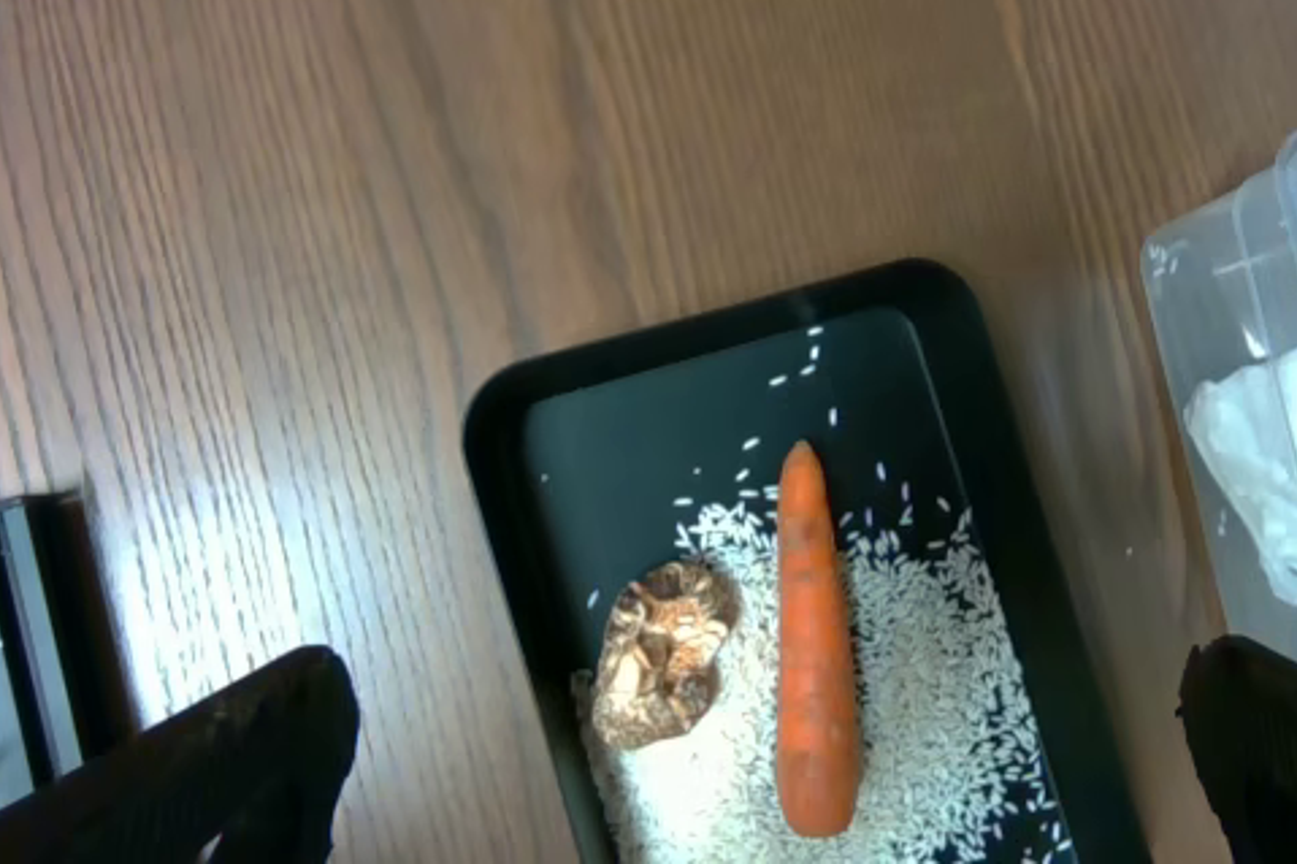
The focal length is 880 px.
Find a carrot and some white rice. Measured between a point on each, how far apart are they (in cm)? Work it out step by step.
Carrot: pixel (816, 767), depth ≈ 30.0 cm
White rice: pixel (949, 729), depth ≈ 33.9 cm
Offset across the image ≈ 5.3 cm
Depth offset = 33.9 − 30.0 = 3.9 cm
Straight-line distance = √(offset across the image² + depth offset²) = √(5.3² + 3.9²) = 6.6 cm
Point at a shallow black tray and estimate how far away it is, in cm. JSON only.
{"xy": [637, 407], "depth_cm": 32.7}
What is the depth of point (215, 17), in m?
0.31
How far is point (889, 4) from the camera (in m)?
0.37
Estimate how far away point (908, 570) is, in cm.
34.3
